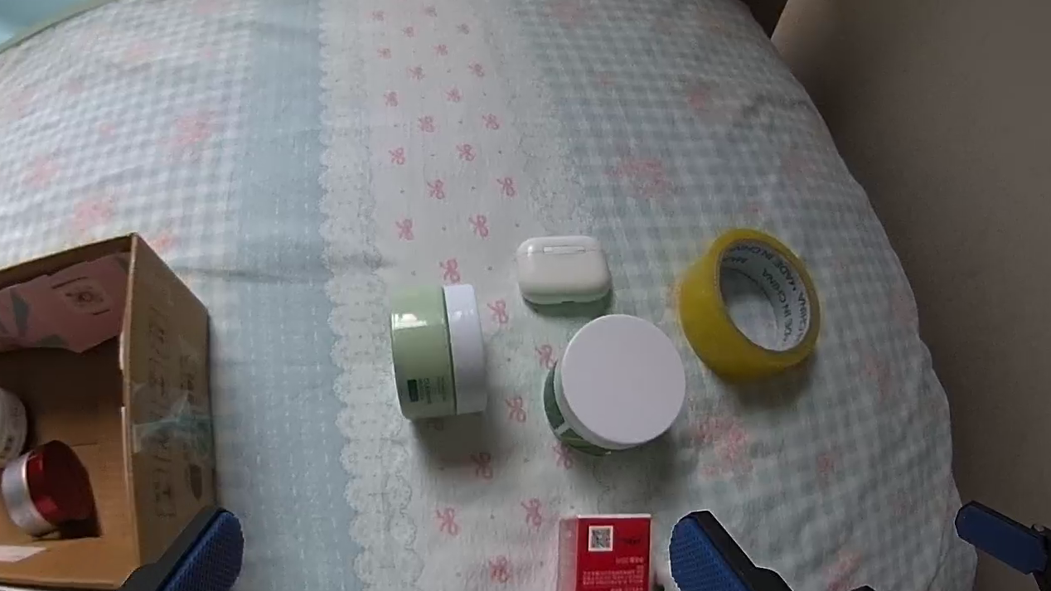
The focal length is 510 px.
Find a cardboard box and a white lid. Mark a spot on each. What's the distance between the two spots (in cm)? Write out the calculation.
Cardboard box: at (603, 584), depth ≈ 23.1 cm
White lid: at (622, 371), depth ≈ 24.7 cm
Difference across the image ≈ 10.6 cm
Depth difference = 24.7 - 23.1 = 1.6 cm
Distance = sqrt(difference across the image^2 + depth difference^2) = sqrt(10.6^2 + 1.6^2) = 10.7 cm
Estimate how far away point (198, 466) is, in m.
0.248
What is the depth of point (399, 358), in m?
0.235
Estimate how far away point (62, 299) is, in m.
0.226
